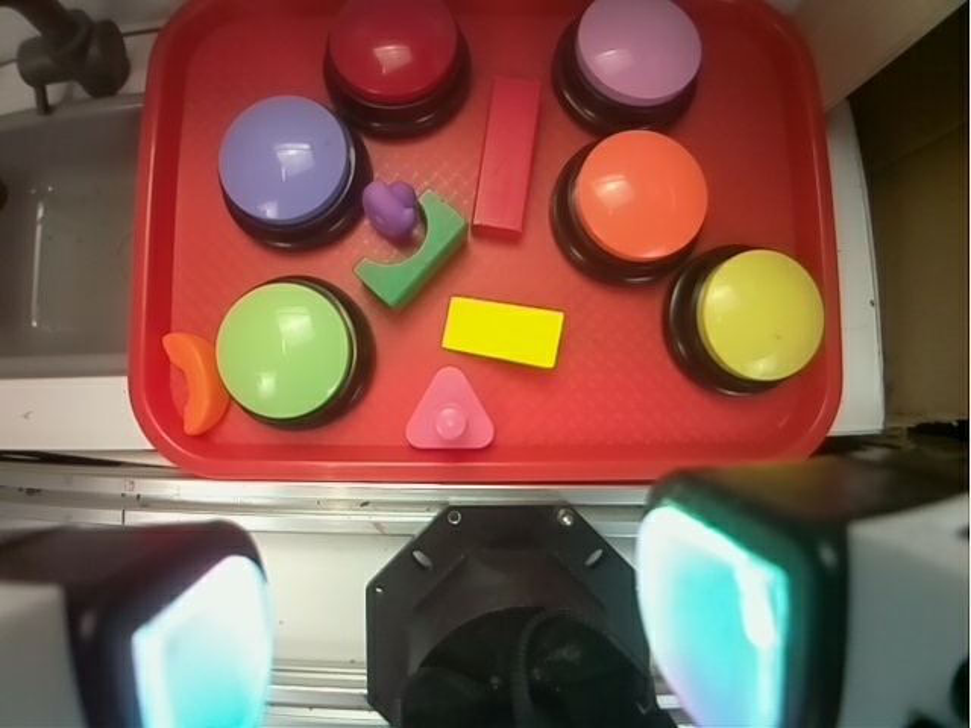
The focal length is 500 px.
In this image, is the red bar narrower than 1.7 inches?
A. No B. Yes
B. Yes
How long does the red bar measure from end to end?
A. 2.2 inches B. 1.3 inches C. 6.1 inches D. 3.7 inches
D. 3.7 inches
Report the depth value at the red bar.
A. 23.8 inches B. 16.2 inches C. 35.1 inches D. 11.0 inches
D. 11.0 inches
